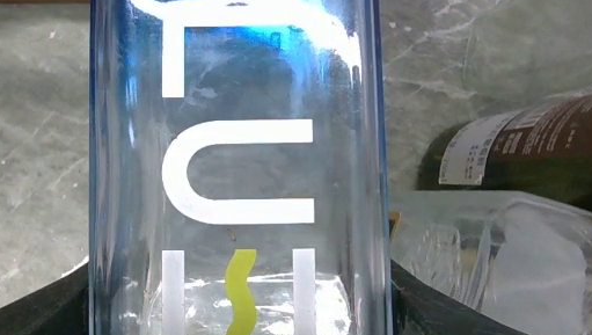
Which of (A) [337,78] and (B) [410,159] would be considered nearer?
(A) [337,78]

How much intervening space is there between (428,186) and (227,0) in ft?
0.85

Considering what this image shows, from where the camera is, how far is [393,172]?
0.33m

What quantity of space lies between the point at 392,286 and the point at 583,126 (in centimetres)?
14.4

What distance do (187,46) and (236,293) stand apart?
1.89 inches

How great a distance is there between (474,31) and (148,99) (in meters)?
0.30

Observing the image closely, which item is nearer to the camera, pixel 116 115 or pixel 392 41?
pixel 116 115

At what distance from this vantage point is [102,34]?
9.9 cm

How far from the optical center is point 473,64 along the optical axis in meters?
0.35

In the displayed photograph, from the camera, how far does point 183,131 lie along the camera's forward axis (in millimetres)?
96

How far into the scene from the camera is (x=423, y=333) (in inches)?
3.23

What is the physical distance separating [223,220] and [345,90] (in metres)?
0.03

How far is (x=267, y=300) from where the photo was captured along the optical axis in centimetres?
9.1

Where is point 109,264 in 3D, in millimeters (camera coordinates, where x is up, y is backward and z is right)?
(-18, -92, -35)

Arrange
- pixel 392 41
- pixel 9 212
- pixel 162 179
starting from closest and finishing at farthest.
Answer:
pixel 162 179 → pixel 9 212 → pixel 392 41

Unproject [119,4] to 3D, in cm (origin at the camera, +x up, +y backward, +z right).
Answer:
(3.2, -9.9, -3.5)

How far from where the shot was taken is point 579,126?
0.20m

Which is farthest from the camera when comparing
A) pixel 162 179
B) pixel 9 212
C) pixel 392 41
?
pixel 392 41

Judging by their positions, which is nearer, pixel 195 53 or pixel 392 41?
pixel 195 53

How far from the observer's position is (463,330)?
7.9 centimetres

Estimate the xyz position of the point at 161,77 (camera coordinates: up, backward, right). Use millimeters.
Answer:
(17, -97, -26)

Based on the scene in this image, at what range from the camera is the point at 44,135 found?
0.29 metres

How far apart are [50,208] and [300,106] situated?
240 mm
